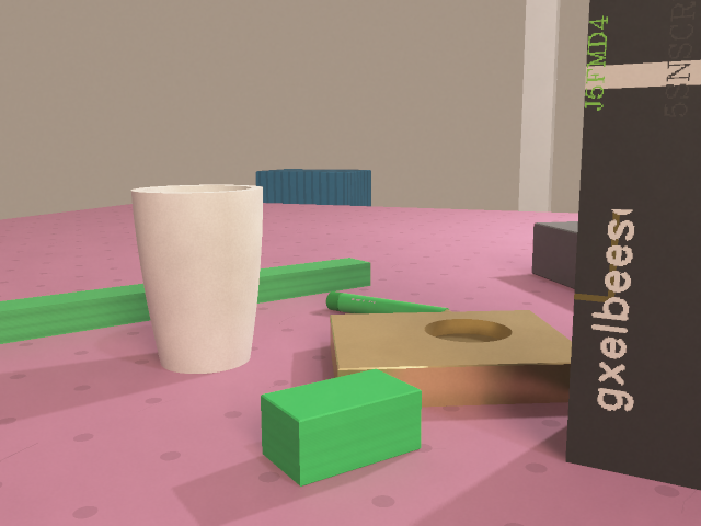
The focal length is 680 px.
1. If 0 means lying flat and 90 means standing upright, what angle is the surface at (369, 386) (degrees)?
0°
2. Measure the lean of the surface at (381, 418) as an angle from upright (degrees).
0°
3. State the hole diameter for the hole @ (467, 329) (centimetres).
3.6 centimeters
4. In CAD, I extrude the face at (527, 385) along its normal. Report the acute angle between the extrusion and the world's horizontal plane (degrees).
0°
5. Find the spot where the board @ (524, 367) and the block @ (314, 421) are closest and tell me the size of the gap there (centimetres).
1.3 centimeters
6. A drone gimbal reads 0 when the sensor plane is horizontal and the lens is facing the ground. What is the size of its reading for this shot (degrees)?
80°
